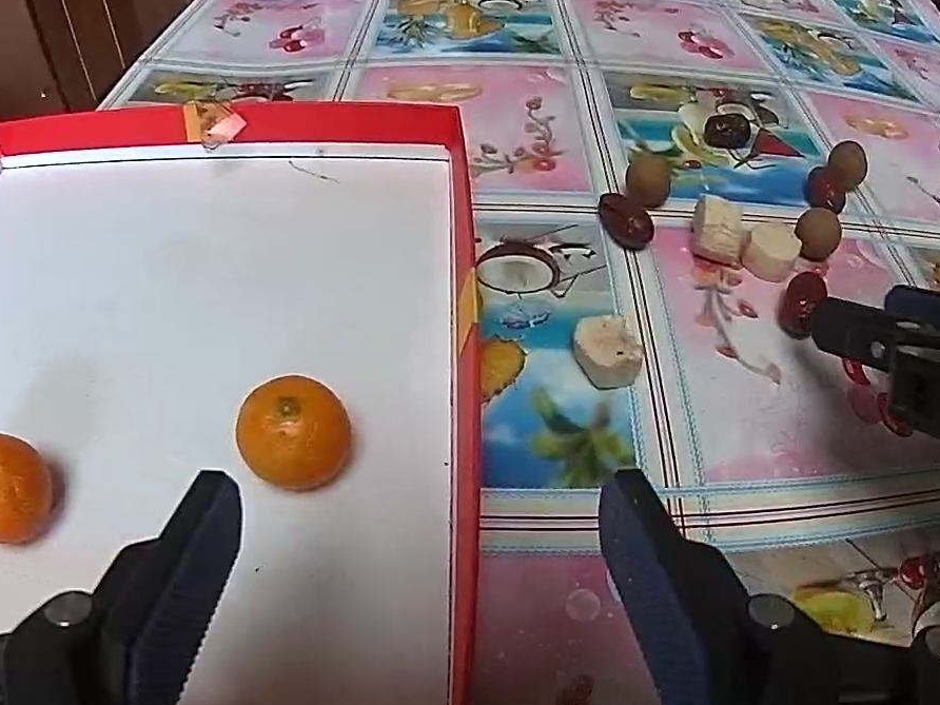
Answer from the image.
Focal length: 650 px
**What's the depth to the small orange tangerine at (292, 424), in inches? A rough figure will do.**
Approximately 7 in.

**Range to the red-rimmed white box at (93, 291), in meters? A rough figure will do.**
I'd estimate 0.24 m.

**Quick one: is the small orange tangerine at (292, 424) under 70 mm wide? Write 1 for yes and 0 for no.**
1

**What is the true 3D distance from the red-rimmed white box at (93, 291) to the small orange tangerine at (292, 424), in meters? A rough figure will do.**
Around 0.13 m, point to point.

